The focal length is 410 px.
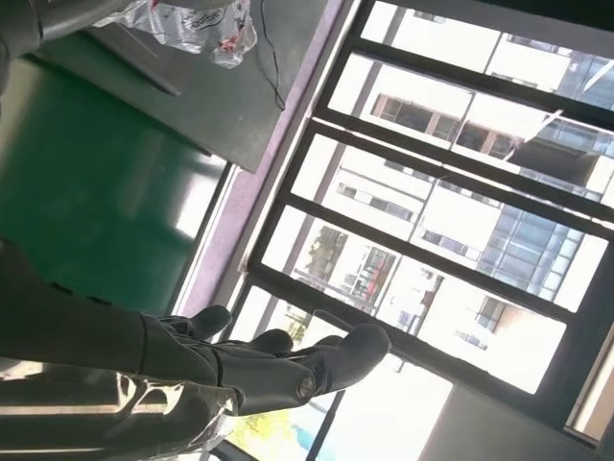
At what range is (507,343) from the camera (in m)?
2.213

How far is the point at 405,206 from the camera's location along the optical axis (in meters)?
2.404

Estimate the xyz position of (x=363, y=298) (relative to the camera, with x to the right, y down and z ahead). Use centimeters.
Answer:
(31.8, 39.0, 240.1)

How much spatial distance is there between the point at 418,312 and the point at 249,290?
0.987 meters

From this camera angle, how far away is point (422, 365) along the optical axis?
89.38 inches

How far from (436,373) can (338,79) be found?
1.757 meters

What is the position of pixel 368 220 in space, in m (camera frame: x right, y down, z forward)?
(0.355, -0.058, 2.436)

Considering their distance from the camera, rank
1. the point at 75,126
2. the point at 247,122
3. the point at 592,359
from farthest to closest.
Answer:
the point at 592,359 > the point at 247,122 > the point at 75,126

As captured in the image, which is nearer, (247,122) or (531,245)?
(247,122)

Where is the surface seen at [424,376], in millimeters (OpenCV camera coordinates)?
(631, 787, 2266)

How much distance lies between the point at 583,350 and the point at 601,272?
0.385 metres

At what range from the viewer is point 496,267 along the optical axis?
227.3 cm

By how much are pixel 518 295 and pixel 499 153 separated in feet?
2.517

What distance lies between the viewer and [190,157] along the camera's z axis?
60.6 centimetres

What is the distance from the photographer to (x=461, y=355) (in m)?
2.255

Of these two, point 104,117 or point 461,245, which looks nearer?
point 104,117

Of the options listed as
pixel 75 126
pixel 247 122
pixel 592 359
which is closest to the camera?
pixel 75 126

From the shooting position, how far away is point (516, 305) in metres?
2.227

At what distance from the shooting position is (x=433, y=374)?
225.5 cm

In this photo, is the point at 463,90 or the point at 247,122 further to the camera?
the point at 463,90

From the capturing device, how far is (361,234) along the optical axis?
2.435m

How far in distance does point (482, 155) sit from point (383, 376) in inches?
52.74

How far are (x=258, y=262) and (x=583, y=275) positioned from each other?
67.27 inches
